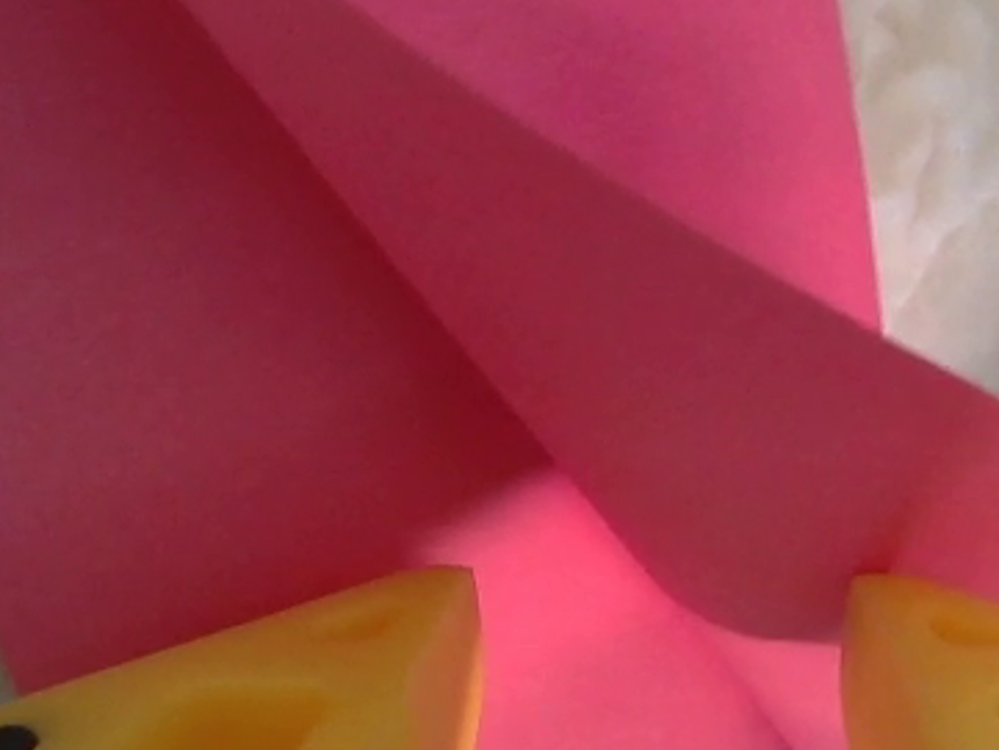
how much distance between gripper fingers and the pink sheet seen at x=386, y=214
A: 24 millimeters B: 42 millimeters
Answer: B
